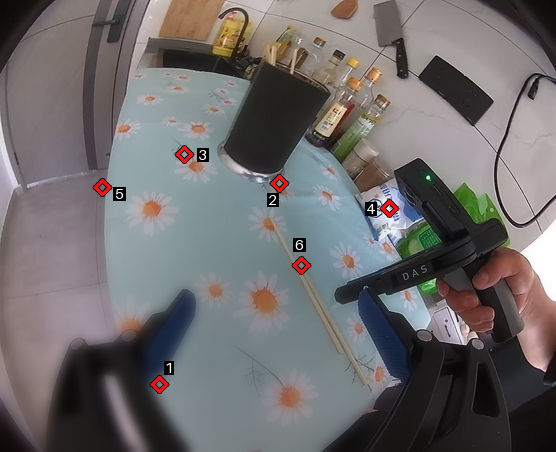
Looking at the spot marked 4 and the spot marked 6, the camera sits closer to the spot marked 6.
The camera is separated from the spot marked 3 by 280 millimeters.
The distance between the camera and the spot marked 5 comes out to 1018 millimeters.
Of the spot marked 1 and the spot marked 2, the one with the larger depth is the spot marked 2.
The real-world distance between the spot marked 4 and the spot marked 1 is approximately 449 millimeters.
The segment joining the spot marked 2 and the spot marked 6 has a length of 143 millimeters.
